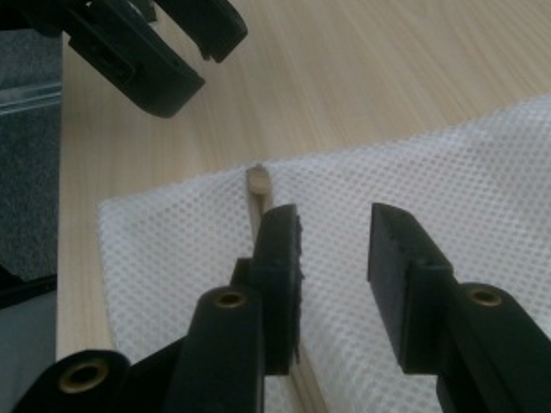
**Question:** When you look at this picture and think about how far things are from the camera, which would you say is nearer, the surface at (372, 352) or the surface at (54, 347)?
[A] the surface at (54, 347)
[B] the surface at (372, 352)
**Answer:** B

**Question:** Need depth of the surface at (90, 175) from the camera.
[A] 449 mm
[B] 206 mm
**Answer:** B

**Question:** The surface at (323, 205) — depth?
[A] 188 mm
[B] 796 mm
[C] 387 mm
**Answer:** A

